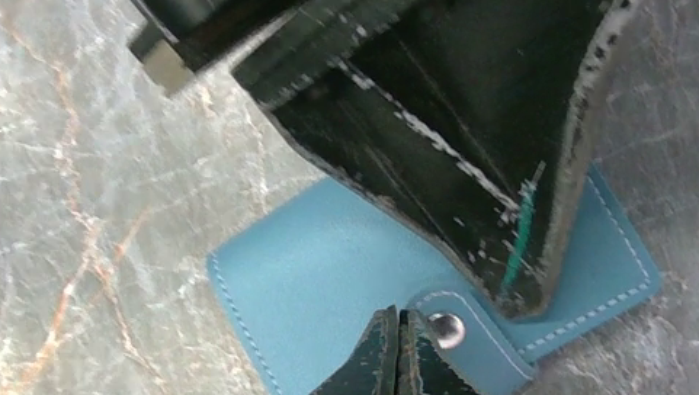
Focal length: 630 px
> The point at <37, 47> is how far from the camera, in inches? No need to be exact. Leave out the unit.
9
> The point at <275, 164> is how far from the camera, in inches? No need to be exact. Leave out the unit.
8
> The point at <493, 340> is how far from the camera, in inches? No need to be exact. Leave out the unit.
6
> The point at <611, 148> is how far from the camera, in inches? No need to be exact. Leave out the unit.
7
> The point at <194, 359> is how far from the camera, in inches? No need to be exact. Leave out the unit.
8
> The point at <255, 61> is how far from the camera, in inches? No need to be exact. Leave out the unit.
4
